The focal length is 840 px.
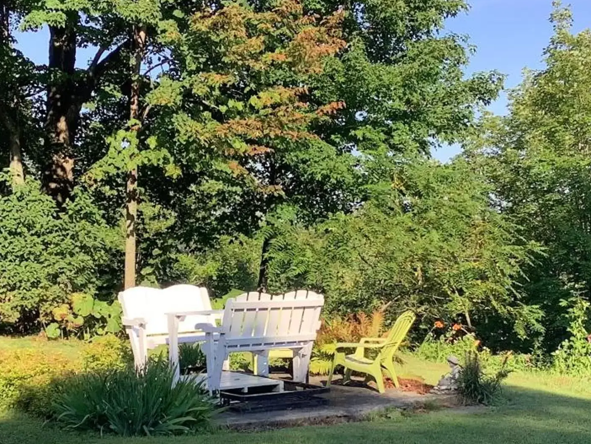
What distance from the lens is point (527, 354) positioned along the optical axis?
1488cm

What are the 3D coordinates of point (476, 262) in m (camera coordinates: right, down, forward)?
(2.80, 0.64, 12.94)

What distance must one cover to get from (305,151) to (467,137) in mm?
4336

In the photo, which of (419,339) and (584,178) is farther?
(584,178)

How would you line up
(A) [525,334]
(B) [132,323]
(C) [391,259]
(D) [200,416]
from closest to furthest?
1. (D) [200,416]
2. (B) [132,323]
3. (C) [391,259]
4. (A) [525,334]

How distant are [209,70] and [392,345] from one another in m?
5.89

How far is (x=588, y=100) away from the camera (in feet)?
64.4

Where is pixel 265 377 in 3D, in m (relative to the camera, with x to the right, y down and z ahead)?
(-0.30, 1.55, 8.25)

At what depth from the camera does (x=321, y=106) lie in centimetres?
1572

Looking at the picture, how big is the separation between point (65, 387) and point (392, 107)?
429 inches

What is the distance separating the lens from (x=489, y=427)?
7.14m

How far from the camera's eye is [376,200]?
15.1 meters

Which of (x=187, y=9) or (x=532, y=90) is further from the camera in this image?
(x=532, y=90)

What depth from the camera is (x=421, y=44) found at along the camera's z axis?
1721 cm

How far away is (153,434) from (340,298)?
20.2 ft

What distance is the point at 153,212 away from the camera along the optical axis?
1411 centimetres

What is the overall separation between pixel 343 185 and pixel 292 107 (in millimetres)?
2916

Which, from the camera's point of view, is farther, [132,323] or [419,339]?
[419,339]

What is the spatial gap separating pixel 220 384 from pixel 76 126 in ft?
28.7

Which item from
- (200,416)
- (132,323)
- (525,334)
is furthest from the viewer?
(525,334)

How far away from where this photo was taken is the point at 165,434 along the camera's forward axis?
21.2ft

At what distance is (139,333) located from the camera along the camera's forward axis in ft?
26.9

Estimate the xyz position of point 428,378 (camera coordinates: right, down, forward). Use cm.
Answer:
(164, 192, 1016)
